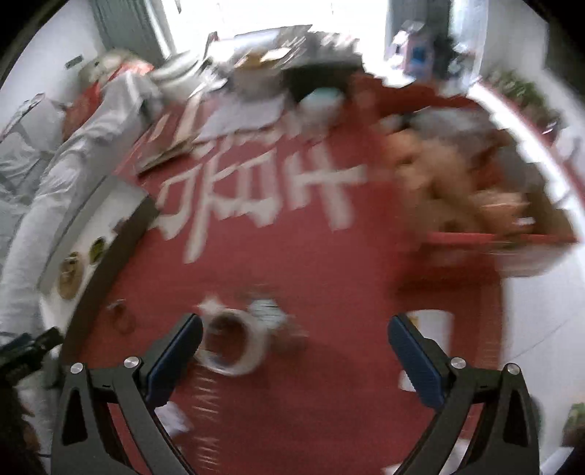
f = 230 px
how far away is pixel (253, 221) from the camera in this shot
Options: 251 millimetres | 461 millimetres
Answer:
251 millimetres
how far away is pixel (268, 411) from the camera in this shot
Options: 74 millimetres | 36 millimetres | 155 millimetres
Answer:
155 millimetres
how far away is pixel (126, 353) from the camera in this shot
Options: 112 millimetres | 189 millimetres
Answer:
189 millimetres
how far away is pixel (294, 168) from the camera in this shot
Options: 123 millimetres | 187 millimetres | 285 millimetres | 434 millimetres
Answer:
285 millimetres
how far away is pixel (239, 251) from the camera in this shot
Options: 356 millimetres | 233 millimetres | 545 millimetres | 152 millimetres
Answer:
233 millimetres
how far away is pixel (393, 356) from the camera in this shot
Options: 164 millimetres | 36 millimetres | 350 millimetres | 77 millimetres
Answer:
164 millimetres
